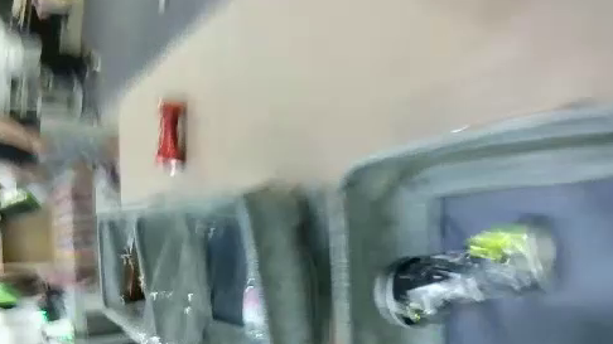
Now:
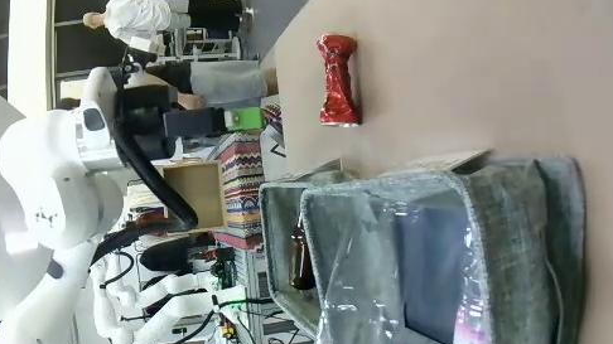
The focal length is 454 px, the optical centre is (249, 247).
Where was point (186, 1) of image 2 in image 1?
[38, 52]
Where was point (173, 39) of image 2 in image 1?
[20, 88]
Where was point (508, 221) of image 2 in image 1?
[268, 215]
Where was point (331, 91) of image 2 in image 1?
[162, 143]
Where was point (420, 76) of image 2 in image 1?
[228, 133]
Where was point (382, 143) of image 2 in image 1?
[198, 183]
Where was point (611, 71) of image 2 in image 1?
[345, 125]
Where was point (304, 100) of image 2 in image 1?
[140, 151]
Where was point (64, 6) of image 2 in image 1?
out of view
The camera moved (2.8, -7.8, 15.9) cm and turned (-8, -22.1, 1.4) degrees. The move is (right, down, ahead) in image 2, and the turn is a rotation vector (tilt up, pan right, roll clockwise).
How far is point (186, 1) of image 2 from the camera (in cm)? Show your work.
Match in image 1: (38, 52)
Lens distortion: too large to triangulate
Depth by eye ≈ 388.2 cm
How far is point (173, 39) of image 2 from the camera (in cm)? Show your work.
Match in image 1: (20, 88)
Lens distortion: too large to triangulate
Depth by eye ≈ 416.7 cm
